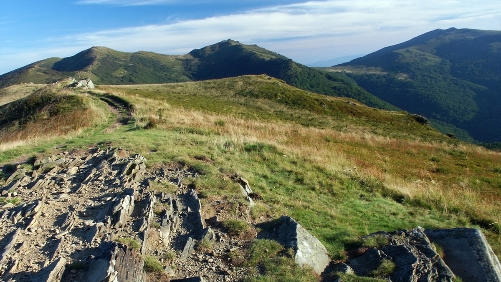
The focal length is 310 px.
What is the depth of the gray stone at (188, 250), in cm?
506.2
